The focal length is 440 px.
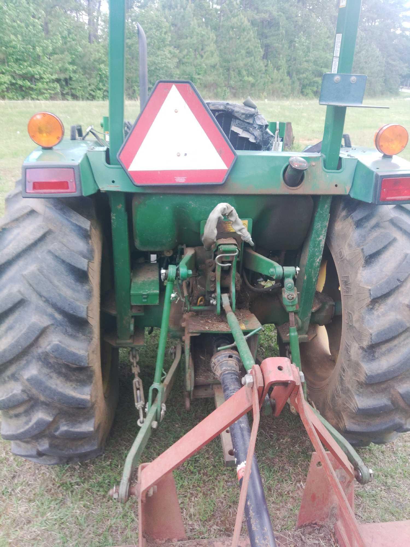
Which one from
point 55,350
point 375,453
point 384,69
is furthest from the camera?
point 384,69

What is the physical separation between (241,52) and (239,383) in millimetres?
4371

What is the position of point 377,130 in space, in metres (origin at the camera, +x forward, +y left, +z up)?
(1.98, -0.77, 0.64)

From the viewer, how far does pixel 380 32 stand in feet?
41.4

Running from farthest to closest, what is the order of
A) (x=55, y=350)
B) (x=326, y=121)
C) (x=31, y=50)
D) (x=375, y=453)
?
(x=31, y=50), (x=375, y=453), (x=326, y=121), (x=55, y=350)

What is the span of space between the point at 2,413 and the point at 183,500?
90 centimetres

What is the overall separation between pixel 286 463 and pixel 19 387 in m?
1.38

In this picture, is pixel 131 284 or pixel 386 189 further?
pixel 131 284

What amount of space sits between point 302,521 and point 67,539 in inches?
39.1

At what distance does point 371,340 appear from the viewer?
1773 millimetres

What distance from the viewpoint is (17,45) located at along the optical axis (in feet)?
65.8

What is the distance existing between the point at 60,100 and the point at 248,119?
17218mm

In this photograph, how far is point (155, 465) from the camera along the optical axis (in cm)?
145

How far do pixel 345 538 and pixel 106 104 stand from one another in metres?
12.6

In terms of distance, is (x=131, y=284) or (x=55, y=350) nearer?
(x=55, y=350)

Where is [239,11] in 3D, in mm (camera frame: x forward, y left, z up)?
(4301, -340, 2552)

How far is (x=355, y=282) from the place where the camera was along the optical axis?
1.84m

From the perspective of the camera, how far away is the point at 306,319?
2.32 metres

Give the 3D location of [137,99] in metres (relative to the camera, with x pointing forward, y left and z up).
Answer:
(3.17, 0.49, 1.25)

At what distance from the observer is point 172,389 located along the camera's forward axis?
2.78 m

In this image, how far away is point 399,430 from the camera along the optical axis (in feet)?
6.30

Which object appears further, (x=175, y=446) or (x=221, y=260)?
(x=221, y=260)

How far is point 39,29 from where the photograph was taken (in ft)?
68.7
